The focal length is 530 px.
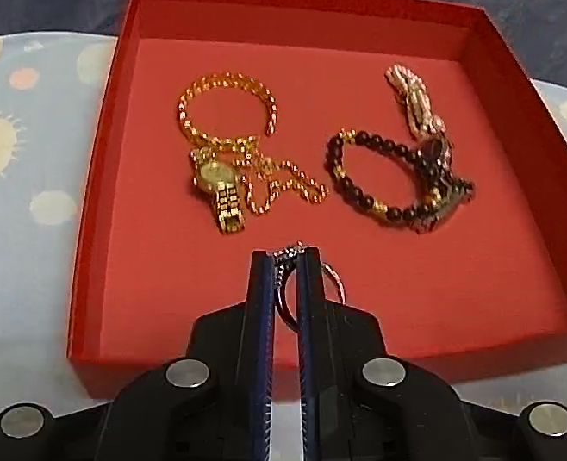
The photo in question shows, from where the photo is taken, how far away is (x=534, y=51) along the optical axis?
31.15 inches

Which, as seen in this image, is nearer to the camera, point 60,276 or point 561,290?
point 60,276

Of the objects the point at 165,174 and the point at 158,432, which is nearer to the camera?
the point at 158,432

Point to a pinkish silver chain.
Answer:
[412, 97]

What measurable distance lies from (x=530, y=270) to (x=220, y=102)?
0.665 ft

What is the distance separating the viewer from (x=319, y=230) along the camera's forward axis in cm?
26.9

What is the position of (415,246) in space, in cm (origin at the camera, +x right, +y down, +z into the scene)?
(6.8, 0.9, 27.2)

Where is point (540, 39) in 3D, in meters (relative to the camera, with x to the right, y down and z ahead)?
(0.435, -0.307, 0.780)

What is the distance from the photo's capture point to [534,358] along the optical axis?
0.717ft

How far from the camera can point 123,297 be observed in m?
0.23

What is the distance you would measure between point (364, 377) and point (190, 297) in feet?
0.54

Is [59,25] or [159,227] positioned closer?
[159,227]

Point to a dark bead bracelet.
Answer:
(386, 175)

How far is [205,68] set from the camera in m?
0.32

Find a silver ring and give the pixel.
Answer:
[330,280]

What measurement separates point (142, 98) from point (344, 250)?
0.15 m

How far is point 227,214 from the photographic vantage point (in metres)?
0.26

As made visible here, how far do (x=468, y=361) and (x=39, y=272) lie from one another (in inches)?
7.32

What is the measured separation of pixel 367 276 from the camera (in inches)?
10.17

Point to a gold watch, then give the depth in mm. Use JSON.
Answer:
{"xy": [219, 180], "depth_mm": 256}

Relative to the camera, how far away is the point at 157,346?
0.719 feet
